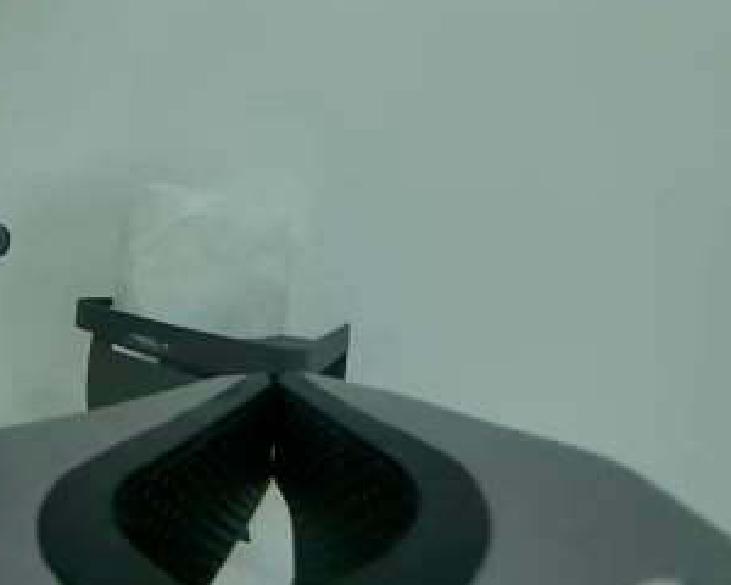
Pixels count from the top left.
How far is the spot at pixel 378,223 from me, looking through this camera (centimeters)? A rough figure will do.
30 centimeters
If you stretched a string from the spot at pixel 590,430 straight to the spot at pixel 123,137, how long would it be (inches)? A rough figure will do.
21 inches
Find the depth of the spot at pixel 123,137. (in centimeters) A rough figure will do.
35 centimeters
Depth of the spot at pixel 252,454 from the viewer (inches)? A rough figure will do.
4 inches
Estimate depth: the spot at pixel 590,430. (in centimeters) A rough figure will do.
27 centimeters
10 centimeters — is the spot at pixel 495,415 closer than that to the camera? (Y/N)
N
